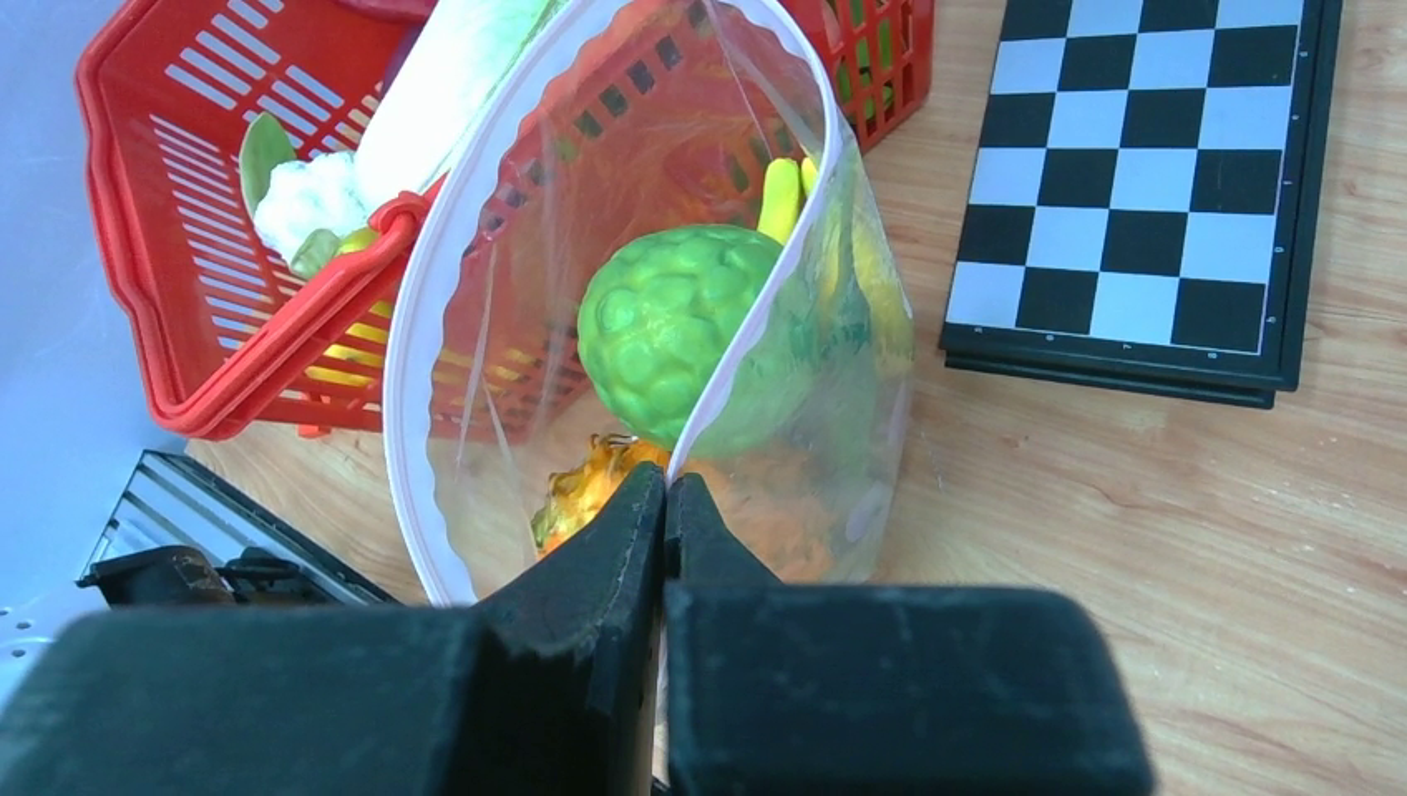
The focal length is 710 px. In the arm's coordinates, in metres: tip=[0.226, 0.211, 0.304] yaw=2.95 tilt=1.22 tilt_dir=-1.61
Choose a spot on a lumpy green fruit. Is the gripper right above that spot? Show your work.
Lumpy green fruit: at (671, 294)
Where the gripper would land: (887, 571)
Gap right in the image ≈ -0.011 m
Gap up in the image ≈ 0.056 m
Image right, in the arm's axes = (cos(yaw), sin(yaw)) = (cos(2.95), sin(2.95)) = (-0.982, 0.190)
Image up, in the arm's axes = (-sin(yaw), cos(yaw)) = (-0.190, -0.982)
Move = gap right × image right + gap up × image up = -0.011 × (-0.982, 0.190) + 0.056 × (-0.190, -0.982) = (0.000, -0.057) m
New position = tip + move = (0.226, 0.211) + (0.000, -0.057) = (0.226, 0.154) m
Distance to move = √(0.000² + (-0.057)²) = 0.057 m
Lined up (within 0.02 m)? 0.057 ≥ 0.02, so no
